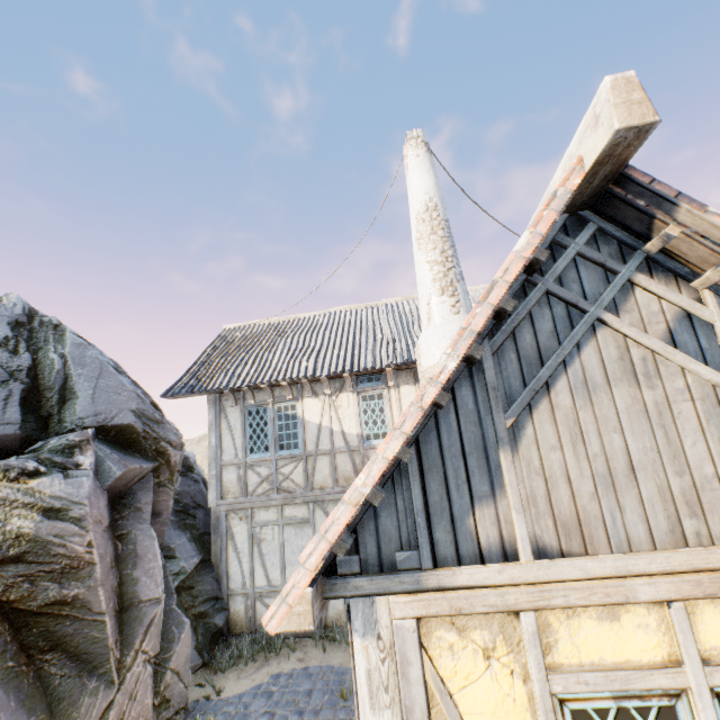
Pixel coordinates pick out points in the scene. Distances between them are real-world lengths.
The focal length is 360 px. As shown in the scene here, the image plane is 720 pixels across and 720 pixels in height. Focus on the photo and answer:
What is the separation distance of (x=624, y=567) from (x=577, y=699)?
2.66 ft

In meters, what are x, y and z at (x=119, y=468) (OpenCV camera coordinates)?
(-3.61, 1.63, 5.42)

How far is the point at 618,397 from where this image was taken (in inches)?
98.4

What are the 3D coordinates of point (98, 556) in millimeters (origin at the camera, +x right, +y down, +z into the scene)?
(-3315, 2488, 4562)

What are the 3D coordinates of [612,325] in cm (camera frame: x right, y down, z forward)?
(181, -25, 258)

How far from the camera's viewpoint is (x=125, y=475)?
18.1ft

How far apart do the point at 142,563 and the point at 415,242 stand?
27.8 feet

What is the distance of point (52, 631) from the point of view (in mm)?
4281

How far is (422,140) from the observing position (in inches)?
381

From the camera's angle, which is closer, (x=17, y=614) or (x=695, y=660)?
(x=695, y=660)

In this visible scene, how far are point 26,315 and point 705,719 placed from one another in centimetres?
909

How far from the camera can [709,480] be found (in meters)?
2.32

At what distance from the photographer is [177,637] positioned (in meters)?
5.75

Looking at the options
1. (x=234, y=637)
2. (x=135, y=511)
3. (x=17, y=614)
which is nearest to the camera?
(x=17, y=614)

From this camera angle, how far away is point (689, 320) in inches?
101

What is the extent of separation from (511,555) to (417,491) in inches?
28.1

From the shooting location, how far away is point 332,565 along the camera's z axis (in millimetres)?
2488

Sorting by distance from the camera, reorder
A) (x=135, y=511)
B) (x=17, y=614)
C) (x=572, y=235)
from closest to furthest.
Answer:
(x=572, y=235) → (x=17, y=614) → (x=135, y=511)

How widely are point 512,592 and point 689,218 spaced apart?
105 inches

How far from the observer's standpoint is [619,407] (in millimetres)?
2486

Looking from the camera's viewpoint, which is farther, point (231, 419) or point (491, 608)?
point (231, 419)

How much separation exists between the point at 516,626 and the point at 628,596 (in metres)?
0.68

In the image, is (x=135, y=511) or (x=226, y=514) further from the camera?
(x=226, y=514)
